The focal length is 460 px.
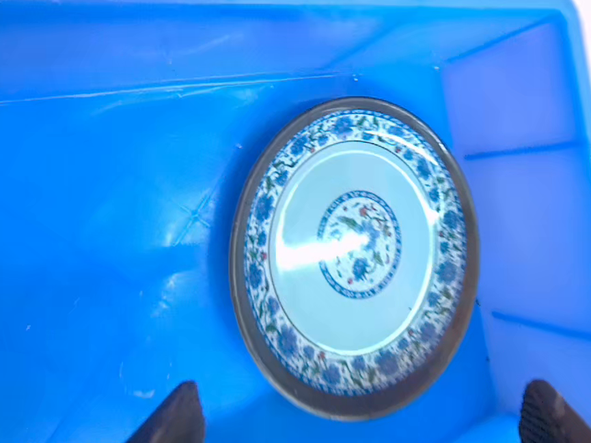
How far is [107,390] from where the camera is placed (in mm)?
208

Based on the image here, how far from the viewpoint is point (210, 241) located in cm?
22.2

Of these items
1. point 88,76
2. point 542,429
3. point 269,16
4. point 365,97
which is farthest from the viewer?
point 365,97

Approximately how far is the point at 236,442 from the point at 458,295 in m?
0.132

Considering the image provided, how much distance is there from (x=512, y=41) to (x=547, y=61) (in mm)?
23

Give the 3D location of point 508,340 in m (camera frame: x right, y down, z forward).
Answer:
(0.130, 0.066, 0.275)

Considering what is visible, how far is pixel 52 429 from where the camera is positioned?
201mm

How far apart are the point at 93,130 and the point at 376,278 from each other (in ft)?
0.495

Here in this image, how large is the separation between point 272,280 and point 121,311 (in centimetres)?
6.4

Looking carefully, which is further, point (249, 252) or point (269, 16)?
point (249, 252)

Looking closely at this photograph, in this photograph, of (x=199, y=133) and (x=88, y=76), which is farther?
(x=199, y=133)

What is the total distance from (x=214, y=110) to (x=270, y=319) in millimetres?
95

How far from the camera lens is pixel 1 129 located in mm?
188

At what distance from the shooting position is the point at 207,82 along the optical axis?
0.214 metres

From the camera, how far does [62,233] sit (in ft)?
0.650

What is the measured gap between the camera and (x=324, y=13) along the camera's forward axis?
5.84 inches

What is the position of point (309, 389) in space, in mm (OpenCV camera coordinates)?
(9, 71, 232)

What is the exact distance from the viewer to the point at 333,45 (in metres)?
0.188

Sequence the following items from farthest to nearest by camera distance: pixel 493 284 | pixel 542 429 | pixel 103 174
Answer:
pixel 493 284, pixel 103 174, pixel 542 429

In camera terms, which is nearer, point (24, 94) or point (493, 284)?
point (24, 94)

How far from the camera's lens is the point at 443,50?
23.3 centimetres

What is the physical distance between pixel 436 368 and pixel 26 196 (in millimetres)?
206

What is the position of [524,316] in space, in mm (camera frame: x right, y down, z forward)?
(133, 51, 259)
